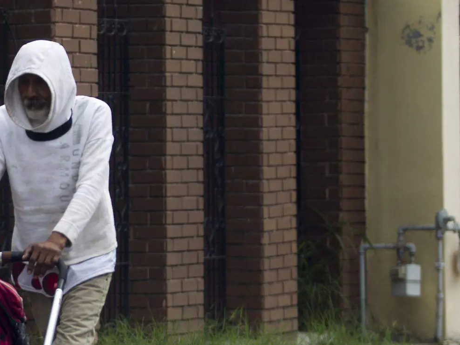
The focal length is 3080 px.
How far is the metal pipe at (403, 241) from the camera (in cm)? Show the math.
Endpoints: (398, 258), (434, 224)
True size ~ 39.9 cm
Size in pixels = sqrt((434 - 398)**2 + (258 - 224)**2) = 50 px
Depth = focal length * true size / size in pixels = 3080 * 39.9 / 50 = 2457.8 cm
